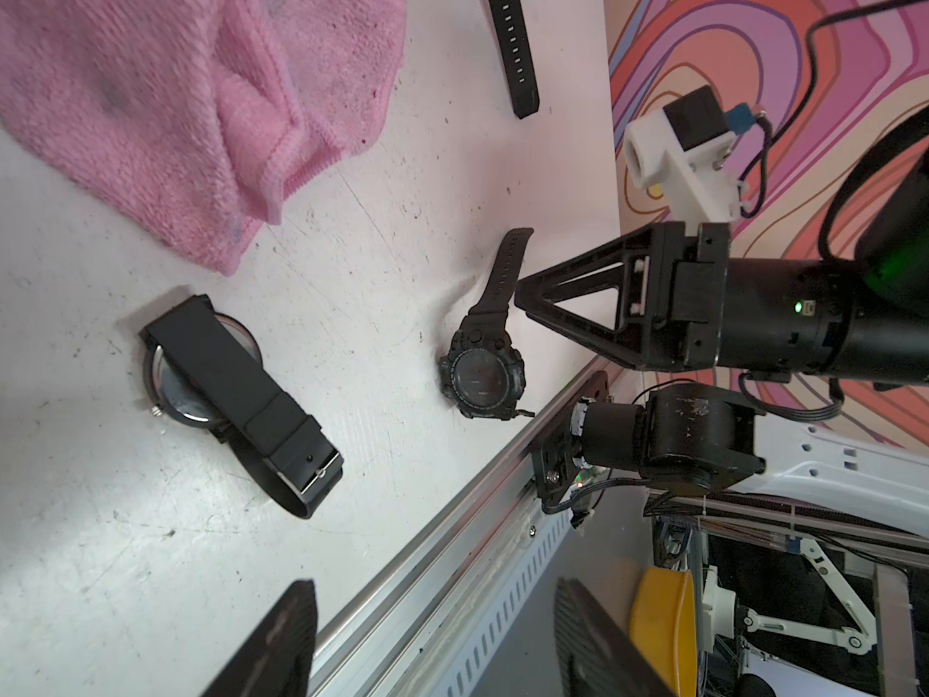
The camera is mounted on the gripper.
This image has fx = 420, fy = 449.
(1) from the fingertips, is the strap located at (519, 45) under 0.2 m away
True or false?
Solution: False.
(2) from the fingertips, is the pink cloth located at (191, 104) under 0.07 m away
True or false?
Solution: False.
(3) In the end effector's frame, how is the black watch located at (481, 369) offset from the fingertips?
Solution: Right: 0.030 m, down: 0.026 m, forward: 0.161 m.
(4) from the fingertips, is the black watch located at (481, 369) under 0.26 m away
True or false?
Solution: True.
